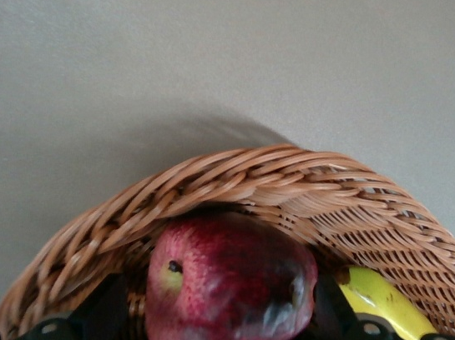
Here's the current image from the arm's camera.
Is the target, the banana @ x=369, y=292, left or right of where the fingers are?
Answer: Confirmed: right.
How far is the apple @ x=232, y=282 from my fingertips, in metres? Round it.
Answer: About 0.04m from the apple @ x=232, y=282.
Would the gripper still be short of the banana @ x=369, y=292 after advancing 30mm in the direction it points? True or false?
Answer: False.
